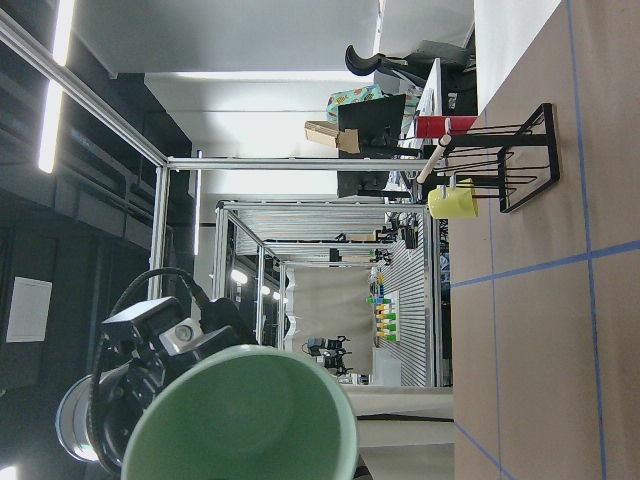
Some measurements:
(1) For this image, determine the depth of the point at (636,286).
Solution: 53.0 centimetres
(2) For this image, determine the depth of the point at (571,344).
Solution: 67.9 centimetres
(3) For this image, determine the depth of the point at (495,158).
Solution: 101.7 centimetres
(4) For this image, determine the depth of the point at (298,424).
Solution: 22.1 centimetres
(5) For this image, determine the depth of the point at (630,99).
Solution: 54.0 centimetres
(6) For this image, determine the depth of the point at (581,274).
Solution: 65.1 centimetres
